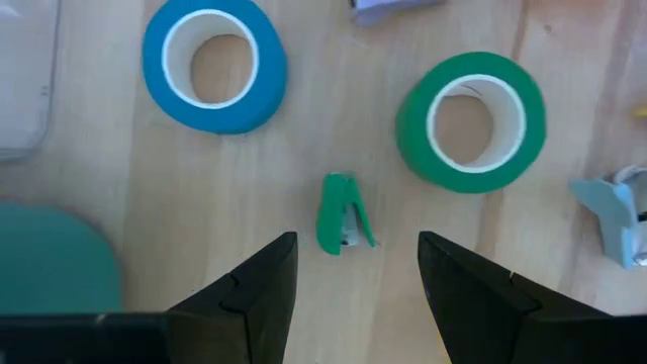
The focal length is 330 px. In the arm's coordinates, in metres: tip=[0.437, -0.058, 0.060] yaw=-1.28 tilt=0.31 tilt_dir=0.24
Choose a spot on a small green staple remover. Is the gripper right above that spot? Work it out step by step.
Small green staple remover: pixel (342, 215)
Where the gripper would land: (346, 222)
Gap right in the image ≈ -0.002 m
Gap up in the image ≈ 0.004 m
Image right, in the arm's axes = (cos(yaw), sin(yaw)) = (cos(-1.28), sin(-1.28)) = (0.287, -0.958)
Image up, in the arm's axes = (-sin(yaw), cos(yaw)) = (0.958, 0.287)
Move = gap right × image right + gap up × image up = -0.002 × (0.287, -0.958) + 0.004 × (0.958, 0.287) = (0.003, 0.003) m
Target = tip + move = (0.437, -0.058) + (0.003, 0.003) = (0.440, -0.055) m
Length of the move = √(0.003² + 0.003²) = 0.004 m
Lined up (within 0.02 m)? 0.004 < 0.02, so yes
